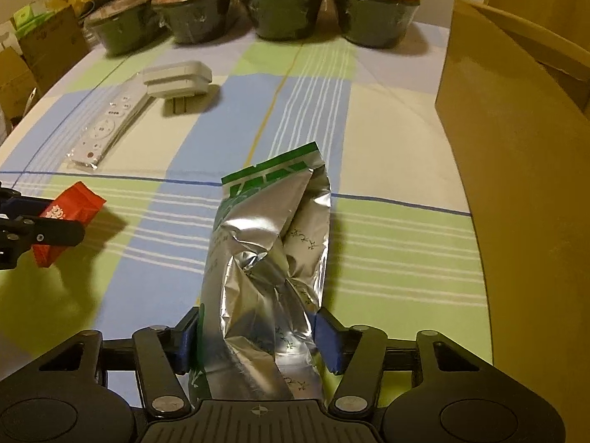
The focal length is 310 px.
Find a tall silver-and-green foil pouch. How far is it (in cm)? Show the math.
Position in the image: (263, 282)
Opposite edges: (205, 268), (325, 274)
Size in pixels = sqrt((325 - 205)^2 + (274 - 268)^2) = 120 px
Actual size ≈ 5.0 cm
Depth = focal length * actual size / size in pixels = 310 * 5.0 / 120 = 12.9 cm
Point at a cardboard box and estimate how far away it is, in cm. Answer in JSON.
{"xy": [493, 137], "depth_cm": 15.4}
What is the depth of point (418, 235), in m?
0.195
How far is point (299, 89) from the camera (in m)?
0.304
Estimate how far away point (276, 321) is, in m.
0.119
